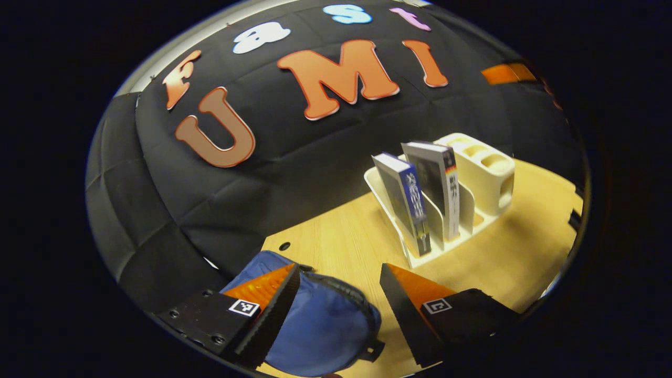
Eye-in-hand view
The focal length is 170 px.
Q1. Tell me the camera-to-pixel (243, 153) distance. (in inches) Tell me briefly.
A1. 21.5 inches, roughly.

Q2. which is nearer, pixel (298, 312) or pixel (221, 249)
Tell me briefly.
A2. Going with pixel (298, 312).

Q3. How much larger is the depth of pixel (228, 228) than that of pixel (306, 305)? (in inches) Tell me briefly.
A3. 16.5 inches behind.

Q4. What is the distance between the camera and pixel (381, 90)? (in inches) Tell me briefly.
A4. Approximately 19.2 inches.

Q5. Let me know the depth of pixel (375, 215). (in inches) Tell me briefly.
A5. About 23.2 inches from the camera.

